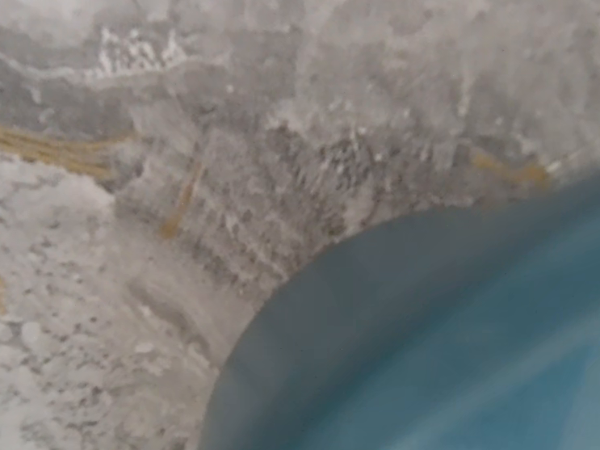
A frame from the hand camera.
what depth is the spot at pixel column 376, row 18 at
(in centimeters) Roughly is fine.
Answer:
9 cm
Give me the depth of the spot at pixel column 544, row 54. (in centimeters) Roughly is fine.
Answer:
9 cm
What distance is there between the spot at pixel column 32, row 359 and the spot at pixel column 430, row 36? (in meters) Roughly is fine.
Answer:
0.08 m
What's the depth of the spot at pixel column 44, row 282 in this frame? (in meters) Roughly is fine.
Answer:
0.08 m
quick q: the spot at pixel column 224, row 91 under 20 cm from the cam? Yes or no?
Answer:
Yes
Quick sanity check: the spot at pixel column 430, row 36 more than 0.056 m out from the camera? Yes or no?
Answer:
Yes
